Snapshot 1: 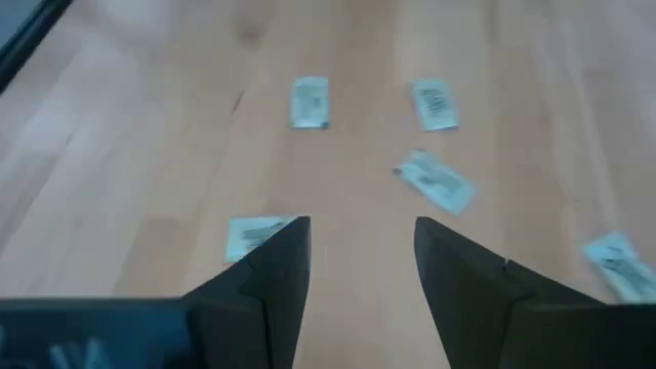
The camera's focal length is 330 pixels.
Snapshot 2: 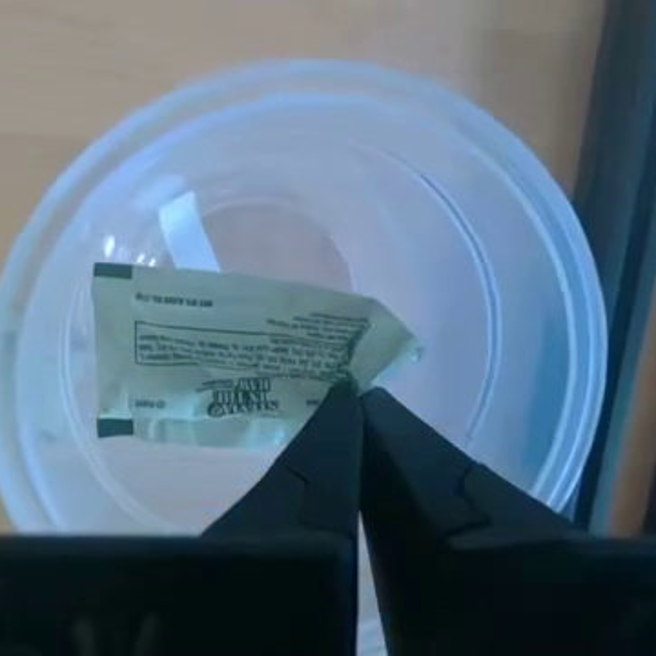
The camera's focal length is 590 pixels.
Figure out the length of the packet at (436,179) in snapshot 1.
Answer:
Around 6.3 cm, longest side.
